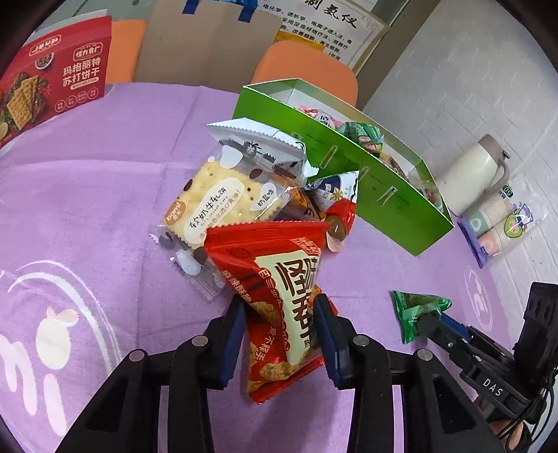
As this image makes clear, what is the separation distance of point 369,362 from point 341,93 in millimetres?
755

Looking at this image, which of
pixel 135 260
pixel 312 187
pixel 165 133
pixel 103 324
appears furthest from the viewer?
pixel 165 133

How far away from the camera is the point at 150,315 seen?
0.100 m

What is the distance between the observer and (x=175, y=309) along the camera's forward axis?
10.8 cm

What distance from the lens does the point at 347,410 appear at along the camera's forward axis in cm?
10.2

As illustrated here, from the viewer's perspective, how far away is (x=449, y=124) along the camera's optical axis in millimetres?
529

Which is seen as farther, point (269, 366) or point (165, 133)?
point (165, 133)

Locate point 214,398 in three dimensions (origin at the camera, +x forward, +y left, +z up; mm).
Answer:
(85, 35, -90)

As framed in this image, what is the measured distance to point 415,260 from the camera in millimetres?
237

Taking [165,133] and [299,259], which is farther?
[165,133]

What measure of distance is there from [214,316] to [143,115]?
0.826ft

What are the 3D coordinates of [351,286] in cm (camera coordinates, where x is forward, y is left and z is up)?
(16.9, -6.0, -4.9)

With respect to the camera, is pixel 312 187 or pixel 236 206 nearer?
pixel 236 206

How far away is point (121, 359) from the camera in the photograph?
7.7cm

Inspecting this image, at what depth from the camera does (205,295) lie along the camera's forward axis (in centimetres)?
12.1

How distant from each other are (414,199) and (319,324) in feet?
0.579

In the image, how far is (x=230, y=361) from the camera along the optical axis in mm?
69

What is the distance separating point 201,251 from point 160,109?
0.235 m

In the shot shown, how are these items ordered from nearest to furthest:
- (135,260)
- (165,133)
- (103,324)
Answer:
(103,324) < (135,260) < (165,133)

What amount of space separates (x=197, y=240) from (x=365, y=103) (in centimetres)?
116.5

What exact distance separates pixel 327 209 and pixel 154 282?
148mm

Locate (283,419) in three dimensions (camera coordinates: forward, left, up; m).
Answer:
(0.088, -0.003, -0.110)

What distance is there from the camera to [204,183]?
5.14 inches
